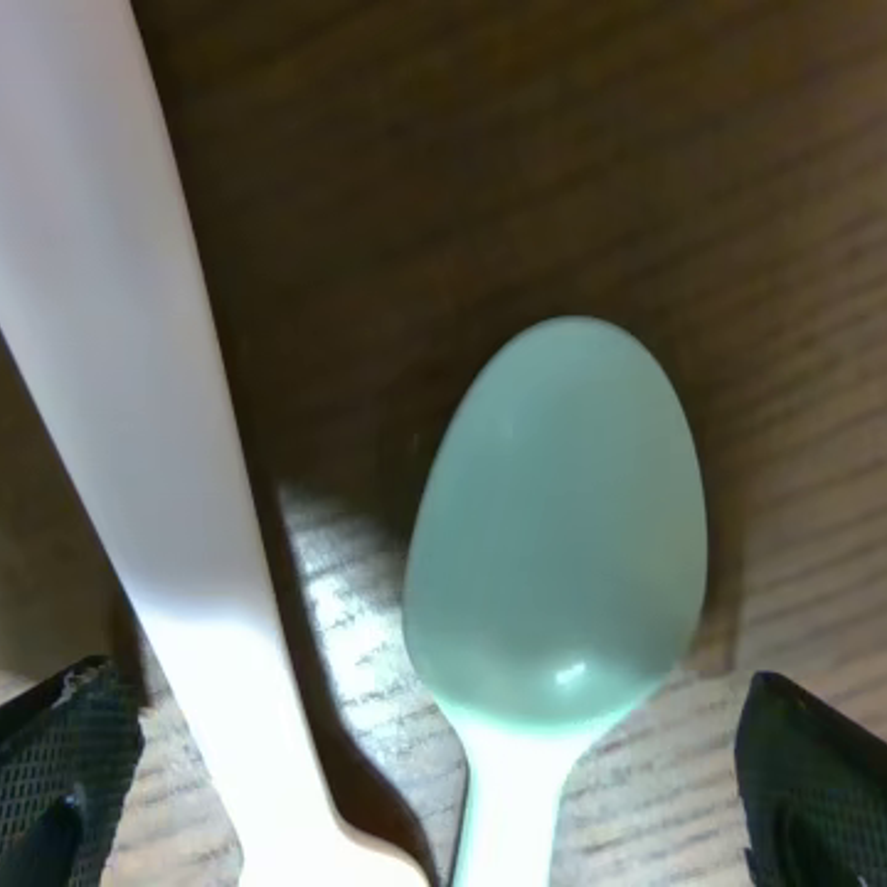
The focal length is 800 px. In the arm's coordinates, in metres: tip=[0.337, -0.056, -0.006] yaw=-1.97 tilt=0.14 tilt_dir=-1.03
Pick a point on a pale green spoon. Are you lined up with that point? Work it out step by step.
Pale green spoon: at (558, 567)
Spot straight below the gripper: (420, 697)
Offset right in the image ≈ 0.014 m
Offset up in the image ≈ 0.022 m
Image right, in the arm's axes = (cos(yaw), sin(yaw)) = (cos(-1.97), sin(-1.97)) = (-0.389, -0.921)
Image up, in the arm's axes = (-sin(yaw), cos(yaw)) = (0.921, -0.389)
Move = offset right * image right + offset up * image up = 0.014 * (-0.389, -0.921) + 0.022 * (0.921, -0.389) = (0.015, -0.021) m
Target = tip + move = (0.337, -0.056) + (0.015, -0.021) = (0.352, -0.077) m
Distance to move = sqrt(0.015^2 + (-0.021)^2) = 0.026 m
Lined up (within 0.02 m)? 0.026 >= 0.02, so no
